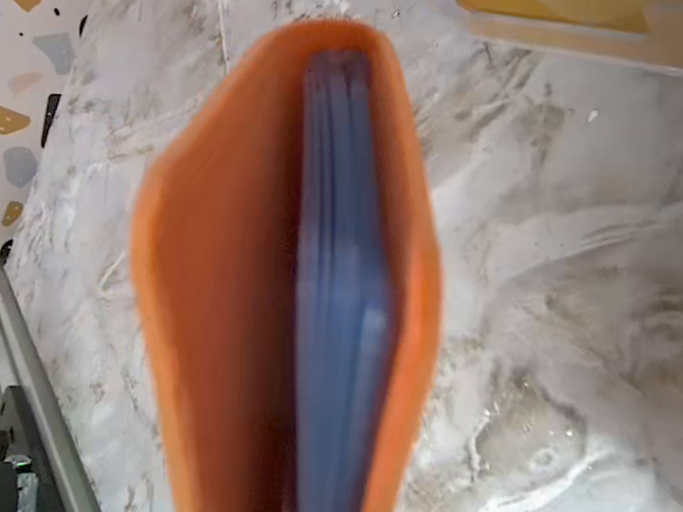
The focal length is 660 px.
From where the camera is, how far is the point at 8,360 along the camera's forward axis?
53.4 centimetres

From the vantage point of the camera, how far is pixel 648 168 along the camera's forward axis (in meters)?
0.18

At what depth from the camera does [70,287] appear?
479mm

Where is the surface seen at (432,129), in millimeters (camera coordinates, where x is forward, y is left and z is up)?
(237, -33, 44)

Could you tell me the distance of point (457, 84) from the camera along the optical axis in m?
0.23

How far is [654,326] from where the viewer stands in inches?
6.66

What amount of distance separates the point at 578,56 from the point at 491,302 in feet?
0.24

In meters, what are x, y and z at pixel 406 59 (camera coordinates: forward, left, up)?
(0.254, -0.025, 0.072)

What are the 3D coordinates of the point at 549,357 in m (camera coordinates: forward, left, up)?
(0.189, -0.058, -0.026)

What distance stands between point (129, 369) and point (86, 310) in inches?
3.37

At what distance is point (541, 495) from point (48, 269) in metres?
0.44

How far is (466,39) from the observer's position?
23.3cm

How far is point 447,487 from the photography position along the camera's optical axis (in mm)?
208

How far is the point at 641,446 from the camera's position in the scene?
0.17 m

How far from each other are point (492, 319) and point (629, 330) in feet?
0.14

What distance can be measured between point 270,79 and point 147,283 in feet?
0.13

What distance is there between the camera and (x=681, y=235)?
0.549ft
